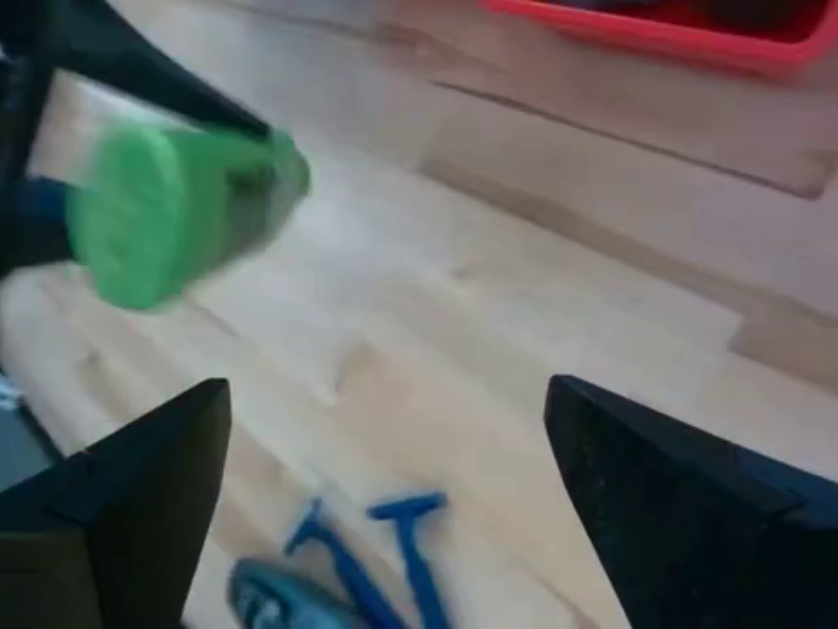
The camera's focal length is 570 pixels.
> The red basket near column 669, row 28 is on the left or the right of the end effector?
Right
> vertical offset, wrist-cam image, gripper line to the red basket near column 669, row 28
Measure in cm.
7.7 cm up
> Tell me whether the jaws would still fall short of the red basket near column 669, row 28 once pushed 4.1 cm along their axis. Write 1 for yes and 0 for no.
1
